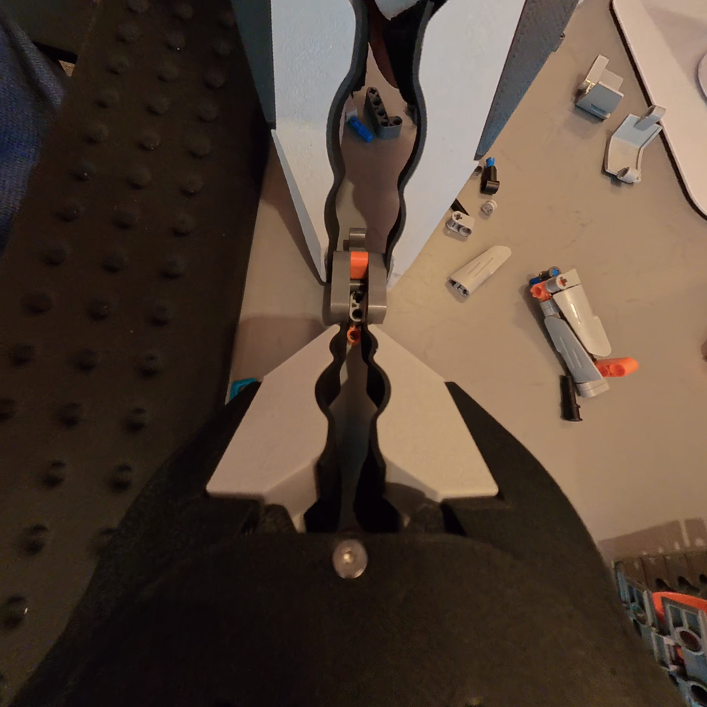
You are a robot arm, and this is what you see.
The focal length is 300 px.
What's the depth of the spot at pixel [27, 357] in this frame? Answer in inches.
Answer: 4.6in
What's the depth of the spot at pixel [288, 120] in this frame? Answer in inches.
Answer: 4.0in
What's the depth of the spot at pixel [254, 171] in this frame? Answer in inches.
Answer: 6.3in
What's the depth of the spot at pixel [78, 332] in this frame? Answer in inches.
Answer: 4.8in
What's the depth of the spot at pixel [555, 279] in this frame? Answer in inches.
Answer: 5.8in
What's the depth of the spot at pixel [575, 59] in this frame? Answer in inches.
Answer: 8.7in
